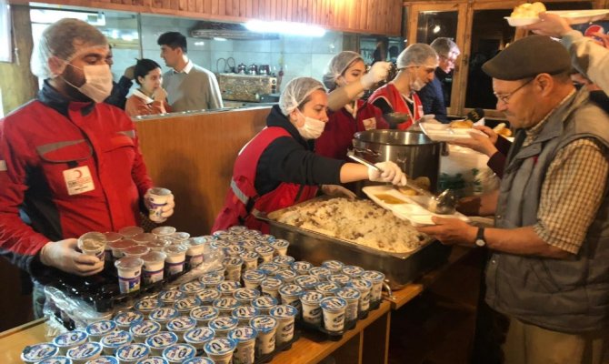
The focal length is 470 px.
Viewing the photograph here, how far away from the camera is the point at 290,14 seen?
148 inches

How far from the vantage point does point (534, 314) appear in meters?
1.48

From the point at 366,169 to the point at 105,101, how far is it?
4.68 feet

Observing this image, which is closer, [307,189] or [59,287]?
[59,287]

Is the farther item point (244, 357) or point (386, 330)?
point (386, 330)

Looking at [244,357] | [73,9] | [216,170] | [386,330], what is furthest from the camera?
[216,170]

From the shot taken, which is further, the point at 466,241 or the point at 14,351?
the point at 466,241

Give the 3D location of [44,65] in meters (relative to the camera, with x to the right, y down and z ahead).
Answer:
(-0.85, -0.38, 1.52)

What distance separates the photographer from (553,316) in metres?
1.45

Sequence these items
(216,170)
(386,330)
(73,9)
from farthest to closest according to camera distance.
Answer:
(216,170)
(73,9)
(386,330)

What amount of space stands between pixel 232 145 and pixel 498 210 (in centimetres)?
192

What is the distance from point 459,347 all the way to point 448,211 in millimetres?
1061

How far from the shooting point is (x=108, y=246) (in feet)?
4.36

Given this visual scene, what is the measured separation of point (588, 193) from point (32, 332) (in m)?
1.60

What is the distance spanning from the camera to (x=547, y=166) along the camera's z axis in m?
1.39

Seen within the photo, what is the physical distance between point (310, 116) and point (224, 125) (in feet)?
3.66

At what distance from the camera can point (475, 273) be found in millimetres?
2863

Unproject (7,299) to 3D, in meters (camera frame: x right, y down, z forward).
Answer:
(-1.39, 0.55, 2.18)

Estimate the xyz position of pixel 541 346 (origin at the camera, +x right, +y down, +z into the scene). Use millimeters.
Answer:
(772, 535, 1520)

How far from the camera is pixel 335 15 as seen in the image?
171 inches

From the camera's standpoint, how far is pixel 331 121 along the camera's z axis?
2660 mm

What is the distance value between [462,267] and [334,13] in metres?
2.64

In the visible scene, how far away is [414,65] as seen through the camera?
10.8 ft
